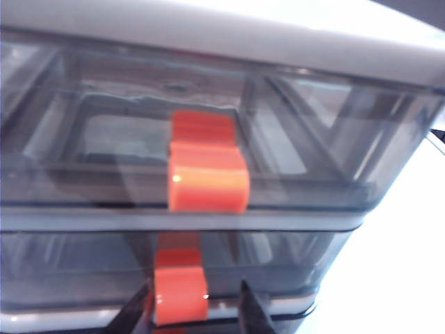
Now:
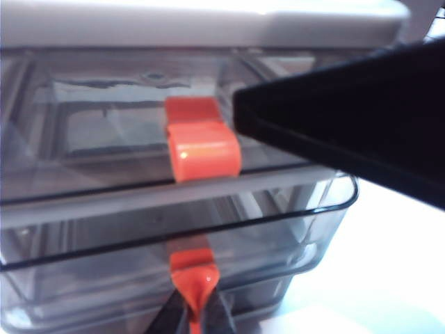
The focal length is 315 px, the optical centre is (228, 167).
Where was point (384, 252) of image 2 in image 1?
[413, 301]
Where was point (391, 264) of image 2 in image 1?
[421, 314]
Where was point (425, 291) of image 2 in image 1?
out of view
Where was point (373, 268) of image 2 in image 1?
[404, 319]
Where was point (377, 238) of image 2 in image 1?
[406, 284]
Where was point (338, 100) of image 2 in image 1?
moved
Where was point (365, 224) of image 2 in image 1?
[392, 268]
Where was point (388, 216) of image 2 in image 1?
[414, 260]
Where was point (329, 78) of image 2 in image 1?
moved
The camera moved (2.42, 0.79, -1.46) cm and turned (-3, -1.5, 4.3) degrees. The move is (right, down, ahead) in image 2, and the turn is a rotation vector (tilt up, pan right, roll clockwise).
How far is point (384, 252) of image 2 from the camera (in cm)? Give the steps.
Match in image 1: (413, 301)
Lens distortion: small
Corrected for the turn = (413, 301) rotated by (3, 1.5, -4.3) degrees = (429, 270)
Shift in x = 429 - 384 = 45 px
Pixels from centre = 429 - 228 = 201 px
Depth = (focal length × move right - pixels from centre × move ahead) / shift = (315 × 2.42 - 201 × (-1.46)) / 45 = (762.3 - (-293.46)) / 45 = 1055.76 / 45 = 23.5 cm
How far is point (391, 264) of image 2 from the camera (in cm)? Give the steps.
Match in image 1: (421, 314)
Lens distortion: small
Corrected for the turn = (421, 314) rotated by (3, 1.5, -4.3) degrees = (438, 282)
Shift in x = 438 - 391 = 47 px
Pixels from centre = 438 - 228 = 210 px
Depth = (focal length × move right - pixels from centre × move ahead) / shift = (315 × 2.42 - 210 × (-1.46)) / 47 = (762.3 - (-306.6)) / 47 = 1068.9 / 47 = 22.7 cm
